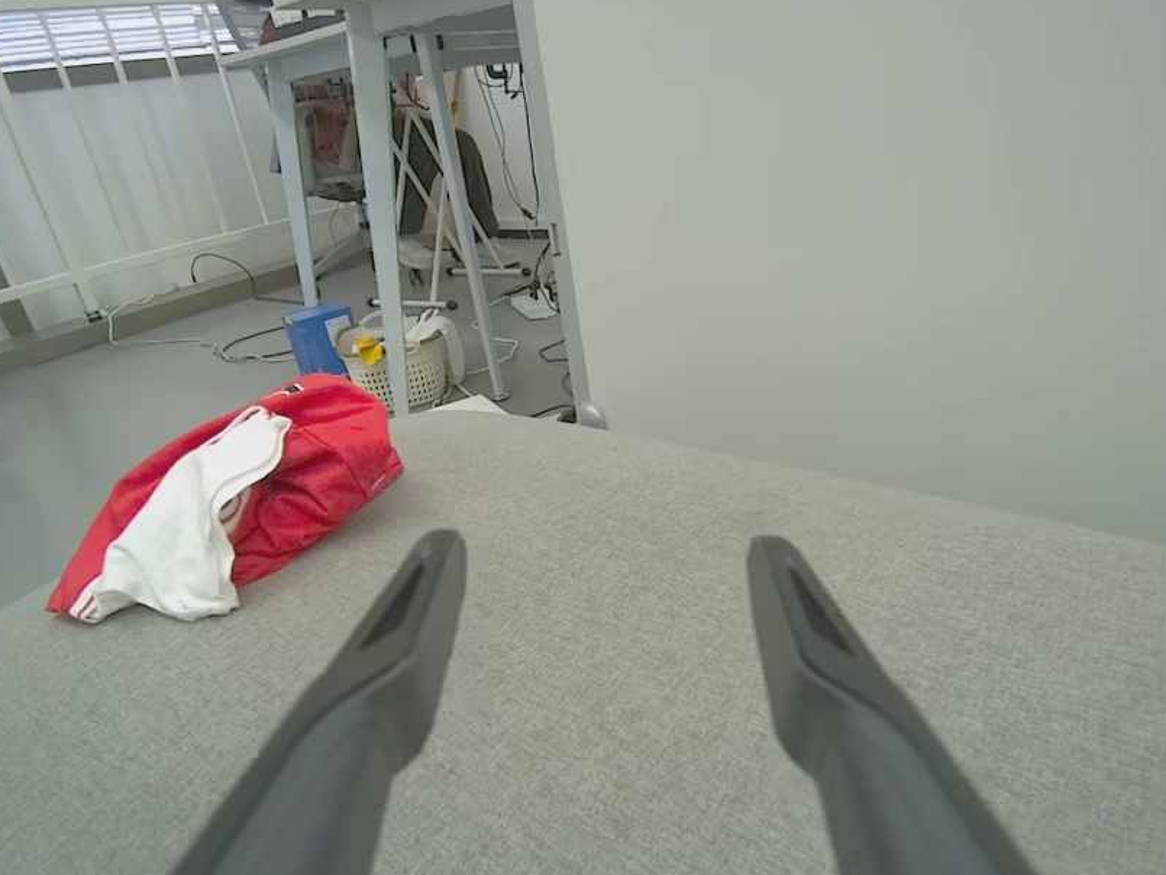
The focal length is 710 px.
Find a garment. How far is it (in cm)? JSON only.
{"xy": [333, 467], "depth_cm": 37.8}
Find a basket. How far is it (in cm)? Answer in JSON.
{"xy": [430, 351], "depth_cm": 148.4}
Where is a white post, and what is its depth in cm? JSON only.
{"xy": [425, 54], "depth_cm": 125.9}
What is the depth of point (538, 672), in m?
0.287
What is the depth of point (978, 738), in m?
0.229
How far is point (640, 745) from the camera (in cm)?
24.8
